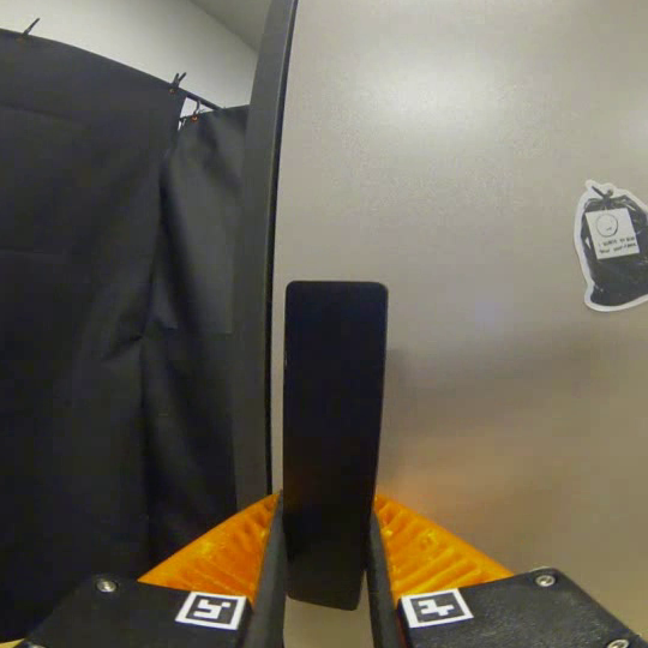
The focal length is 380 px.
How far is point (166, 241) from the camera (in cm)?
81.0
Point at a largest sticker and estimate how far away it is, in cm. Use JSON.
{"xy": [617, 235], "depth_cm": 11.2}
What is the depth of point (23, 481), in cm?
48.7
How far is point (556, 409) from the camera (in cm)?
12.2
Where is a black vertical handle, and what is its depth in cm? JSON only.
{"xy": [335, 310], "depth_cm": 10.8}
